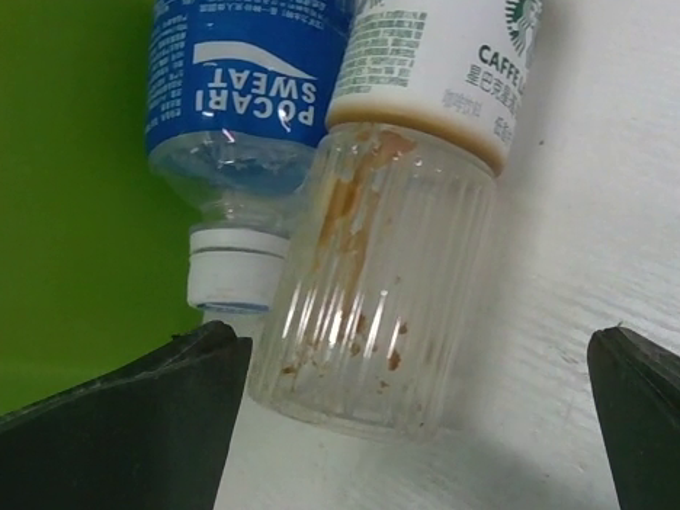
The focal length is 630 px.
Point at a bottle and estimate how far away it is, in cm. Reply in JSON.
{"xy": [358, 346], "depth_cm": 15.0}
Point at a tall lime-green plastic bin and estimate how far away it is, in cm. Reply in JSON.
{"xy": [3, 230], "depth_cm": 17.4}
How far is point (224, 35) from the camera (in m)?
0.18
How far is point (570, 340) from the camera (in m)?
0.17
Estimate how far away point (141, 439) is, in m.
0.10
